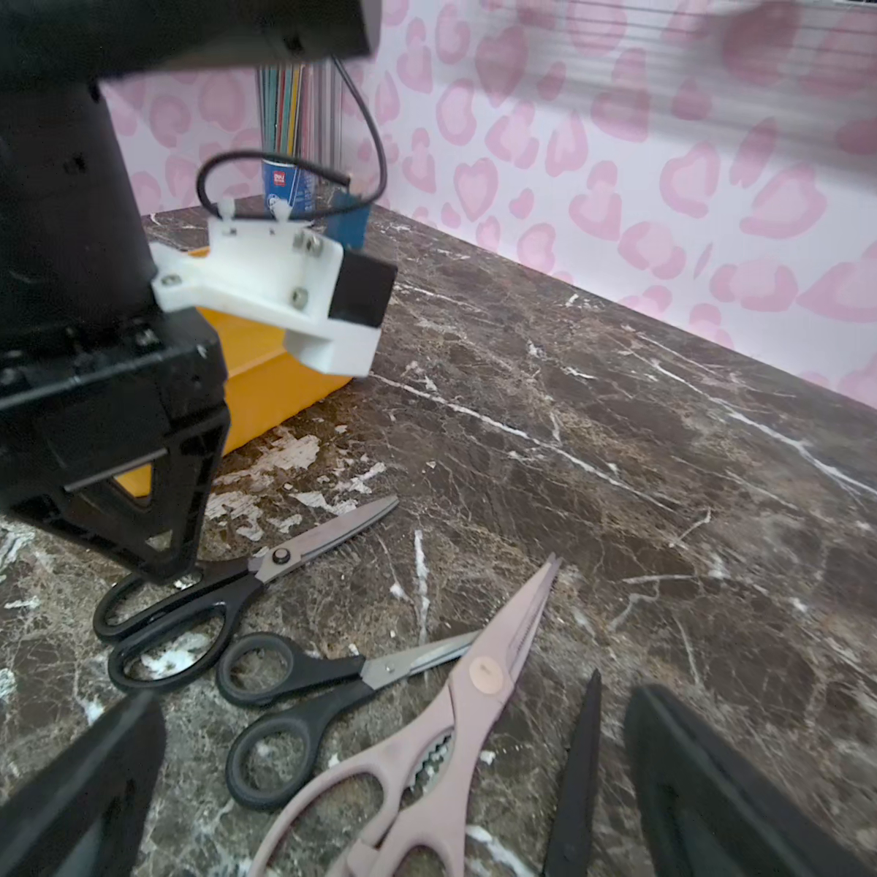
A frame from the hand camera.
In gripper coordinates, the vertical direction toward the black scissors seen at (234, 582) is down.
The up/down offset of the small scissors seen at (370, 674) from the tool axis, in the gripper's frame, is 4.1 inches down.
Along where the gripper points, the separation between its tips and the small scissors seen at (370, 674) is 3.8 inches.
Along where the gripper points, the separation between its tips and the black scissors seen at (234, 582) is 5.2 inches.
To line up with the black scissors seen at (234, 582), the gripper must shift left.
